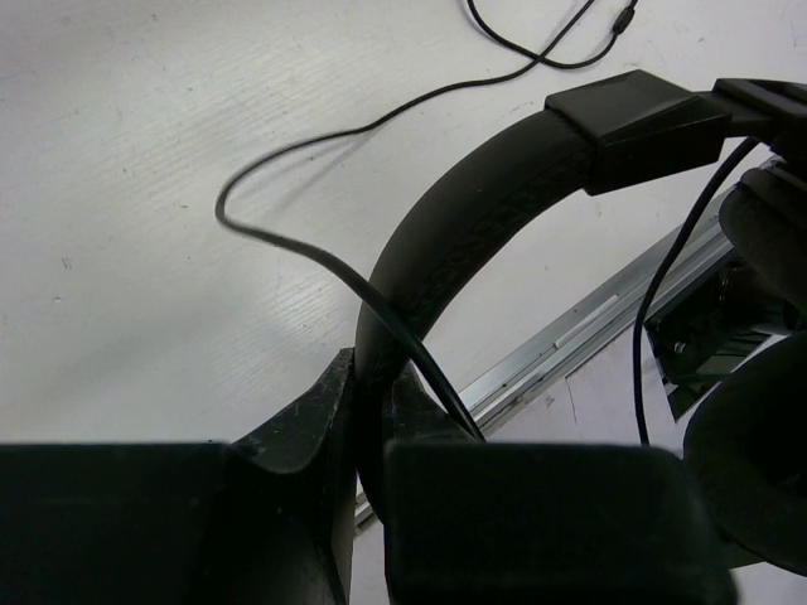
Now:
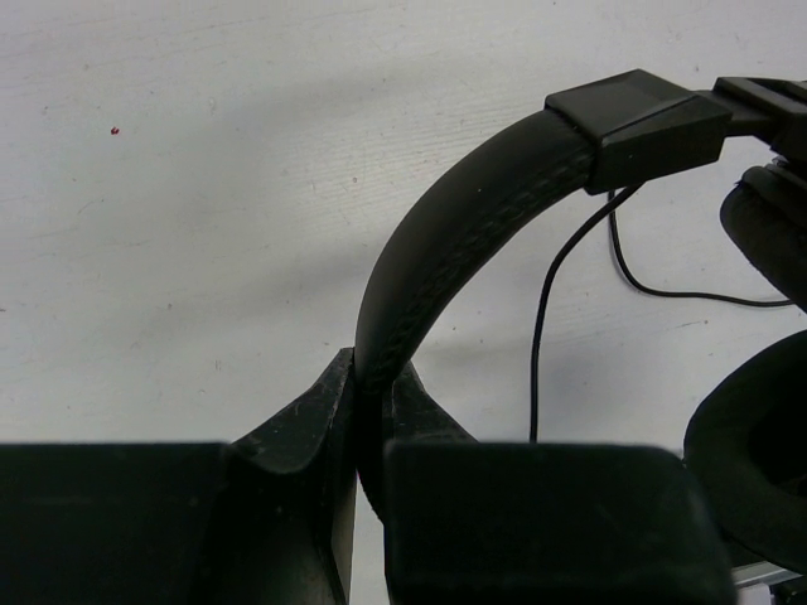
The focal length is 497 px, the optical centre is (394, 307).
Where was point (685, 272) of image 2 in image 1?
[501, 59]
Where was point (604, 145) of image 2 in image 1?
on the gripper
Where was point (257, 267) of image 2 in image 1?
[74, 139]
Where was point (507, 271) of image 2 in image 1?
[345, 88]
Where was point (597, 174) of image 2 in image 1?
on the gripper
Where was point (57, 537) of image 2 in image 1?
on the gripper
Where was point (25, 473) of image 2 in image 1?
on the gripper
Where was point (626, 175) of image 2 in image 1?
on the gripper
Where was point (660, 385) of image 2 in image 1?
hidden
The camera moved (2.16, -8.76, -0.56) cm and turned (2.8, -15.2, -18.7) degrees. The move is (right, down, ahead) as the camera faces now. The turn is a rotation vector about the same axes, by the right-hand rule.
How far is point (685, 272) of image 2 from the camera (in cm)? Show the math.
In image 1: (501, 59)
Lens distortion: small
Corrected for the turn = (501, 59) rotated by (-2.8, 15.2, 18.7) degrees = (726, 135)
Disparity in y = 135 - 272 = -137 px
Pixels from centre = 135 - 307 = -172 px
Depth = (focal length × move down - pixels from centre × move ahead) / disparity = (497 × (-8.76) - (-172) × (-0.56)) / (-137) = (-4353.72 - 96.32) / (-137) = -4450.04 / (-137) = 32.5 cm
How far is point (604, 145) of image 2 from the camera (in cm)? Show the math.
In image 1: it moves with the camera, so can't triangulate
Estimated depth ≈ 8.3 cm
